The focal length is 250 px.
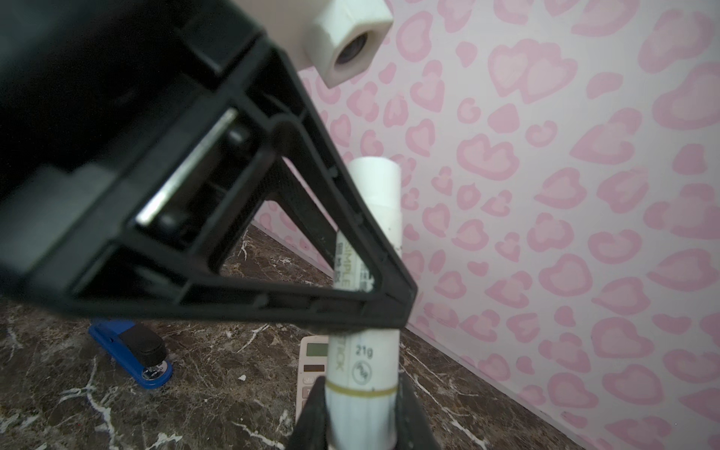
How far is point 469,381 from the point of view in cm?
49.3

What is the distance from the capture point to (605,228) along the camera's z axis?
38.9 cm

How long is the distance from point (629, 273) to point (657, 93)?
0.784 feet

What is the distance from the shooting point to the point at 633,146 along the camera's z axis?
355 mm

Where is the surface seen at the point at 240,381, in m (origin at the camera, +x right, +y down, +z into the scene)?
(-0.180, 0.223, 0.385)

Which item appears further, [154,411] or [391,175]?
[154,411]

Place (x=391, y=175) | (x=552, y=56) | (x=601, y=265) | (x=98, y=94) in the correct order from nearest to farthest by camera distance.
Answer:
(x=98, y=94)
(x=391, y=175)
(x=552, y=56)
(x=601, y=265)

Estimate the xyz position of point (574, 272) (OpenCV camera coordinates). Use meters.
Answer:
(0.362, 0.072, 0.421)

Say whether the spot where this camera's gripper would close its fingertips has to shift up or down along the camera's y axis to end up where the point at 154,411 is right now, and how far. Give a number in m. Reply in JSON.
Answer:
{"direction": "down", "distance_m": 0.176}

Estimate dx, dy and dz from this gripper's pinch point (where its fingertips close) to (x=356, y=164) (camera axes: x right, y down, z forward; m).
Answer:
(0.001, -0.072, 0.001)

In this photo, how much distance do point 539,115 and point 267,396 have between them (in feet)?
1.913

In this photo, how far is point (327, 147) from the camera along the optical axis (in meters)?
0.069

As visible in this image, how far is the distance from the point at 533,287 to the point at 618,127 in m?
0.260

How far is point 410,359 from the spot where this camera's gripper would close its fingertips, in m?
0.461

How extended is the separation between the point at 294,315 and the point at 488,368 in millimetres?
613

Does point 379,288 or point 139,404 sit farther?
point 139,404

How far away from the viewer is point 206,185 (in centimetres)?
5.8

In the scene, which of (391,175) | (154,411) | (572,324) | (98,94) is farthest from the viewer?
(572,324)

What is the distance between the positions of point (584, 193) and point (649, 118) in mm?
111

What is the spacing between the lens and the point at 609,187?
375 mm

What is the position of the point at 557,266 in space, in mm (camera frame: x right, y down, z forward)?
(341, 64, 431)

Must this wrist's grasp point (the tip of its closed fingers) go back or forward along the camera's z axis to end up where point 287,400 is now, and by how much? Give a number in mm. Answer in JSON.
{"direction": "forward", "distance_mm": 285}

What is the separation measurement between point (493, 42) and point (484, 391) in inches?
22.78

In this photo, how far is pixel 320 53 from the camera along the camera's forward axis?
0.105m

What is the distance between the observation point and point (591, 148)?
0.377 m

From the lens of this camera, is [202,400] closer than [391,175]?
No

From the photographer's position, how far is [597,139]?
37.1 centimetres
